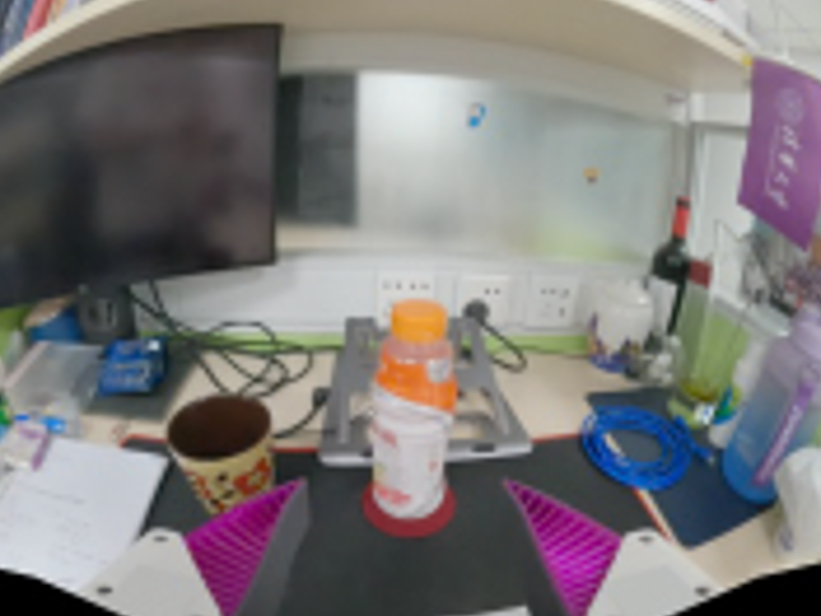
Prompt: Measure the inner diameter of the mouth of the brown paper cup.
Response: 3 in

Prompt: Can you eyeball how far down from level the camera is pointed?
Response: 23 degrees

